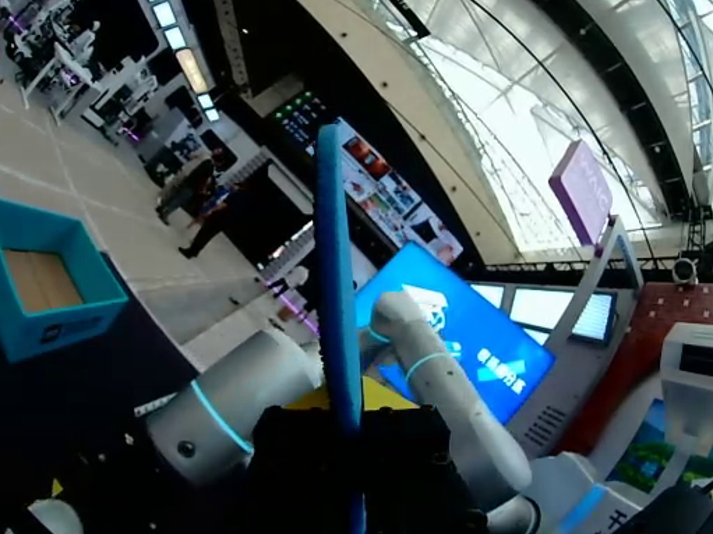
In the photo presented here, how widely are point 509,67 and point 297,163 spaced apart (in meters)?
5.75

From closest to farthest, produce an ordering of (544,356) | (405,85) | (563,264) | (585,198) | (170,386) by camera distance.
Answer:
(170,386) → (544,356) → (585,198) → (563,264) → (405,85)

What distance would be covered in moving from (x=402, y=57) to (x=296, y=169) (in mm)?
4026

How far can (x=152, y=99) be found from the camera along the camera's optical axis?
194.71 inches

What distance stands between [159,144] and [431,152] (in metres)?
6.71

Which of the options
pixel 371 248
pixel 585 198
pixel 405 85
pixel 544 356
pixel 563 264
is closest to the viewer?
pixel 544 356

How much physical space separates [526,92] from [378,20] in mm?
3734

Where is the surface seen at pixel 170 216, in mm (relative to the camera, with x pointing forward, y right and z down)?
(4972, -3679, -992)

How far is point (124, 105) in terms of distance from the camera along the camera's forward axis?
12.710 ft

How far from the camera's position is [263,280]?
7662 mm

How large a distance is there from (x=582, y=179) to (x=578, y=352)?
1650 millimetres

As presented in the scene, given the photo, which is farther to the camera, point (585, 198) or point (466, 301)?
point (585, 198)

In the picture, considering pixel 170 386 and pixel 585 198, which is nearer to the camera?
pixel 170 386

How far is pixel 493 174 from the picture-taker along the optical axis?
578.3 centimetres

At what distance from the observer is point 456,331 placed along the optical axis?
139.2 cm

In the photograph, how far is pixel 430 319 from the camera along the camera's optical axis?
56.90 inches

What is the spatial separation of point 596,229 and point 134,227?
16.452 ft

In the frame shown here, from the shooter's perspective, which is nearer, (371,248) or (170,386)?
(170,386)

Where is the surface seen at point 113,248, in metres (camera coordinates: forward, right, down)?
(2.357, -2.584, -0.188)

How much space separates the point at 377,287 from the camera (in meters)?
1.57

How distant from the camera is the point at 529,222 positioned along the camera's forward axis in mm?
5194

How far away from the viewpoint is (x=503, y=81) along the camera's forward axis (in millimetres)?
4537

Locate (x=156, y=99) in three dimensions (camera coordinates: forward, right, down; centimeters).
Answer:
(505.3, -480.8, -403.5)
